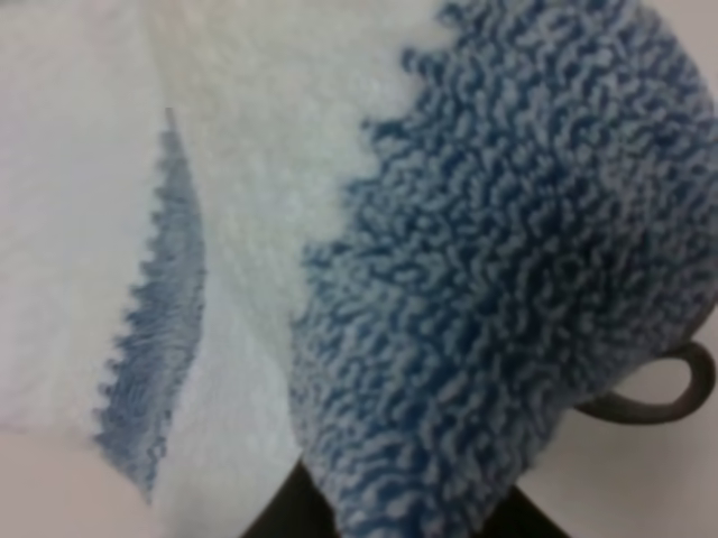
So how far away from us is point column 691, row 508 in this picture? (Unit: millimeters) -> 365
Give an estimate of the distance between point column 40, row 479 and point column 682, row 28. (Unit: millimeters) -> 352
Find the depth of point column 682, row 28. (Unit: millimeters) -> 324
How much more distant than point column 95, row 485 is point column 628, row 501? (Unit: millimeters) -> 54
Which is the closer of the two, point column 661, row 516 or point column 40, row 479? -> point column 40, row 479
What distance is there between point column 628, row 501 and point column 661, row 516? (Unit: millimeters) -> 23
